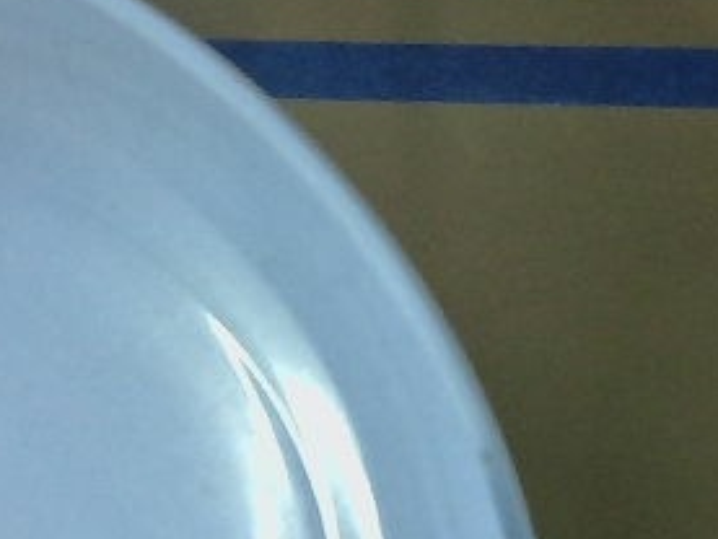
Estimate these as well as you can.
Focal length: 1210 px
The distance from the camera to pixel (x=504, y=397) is 21.5cm.
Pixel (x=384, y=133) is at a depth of 20.6cm.
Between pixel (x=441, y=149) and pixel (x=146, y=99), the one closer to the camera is pixel (x=146, y=99).
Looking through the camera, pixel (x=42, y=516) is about 20.2cm away.
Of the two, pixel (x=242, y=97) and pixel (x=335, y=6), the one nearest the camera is pixel (x=242, y=97).
